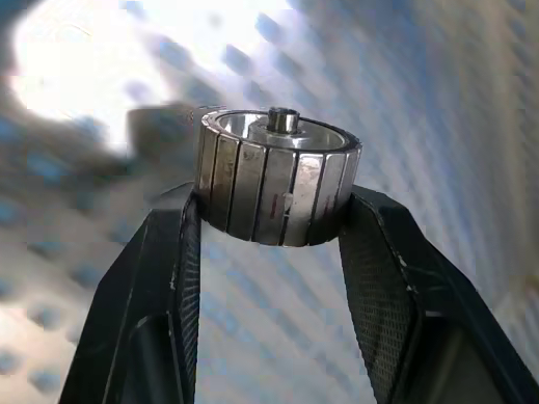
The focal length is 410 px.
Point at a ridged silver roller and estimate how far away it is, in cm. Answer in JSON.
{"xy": [275, 171], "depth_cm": 7.8}
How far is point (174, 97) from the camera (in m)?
0.117
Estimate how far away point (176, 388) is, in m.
0.064
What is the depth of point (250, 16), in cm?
12.5
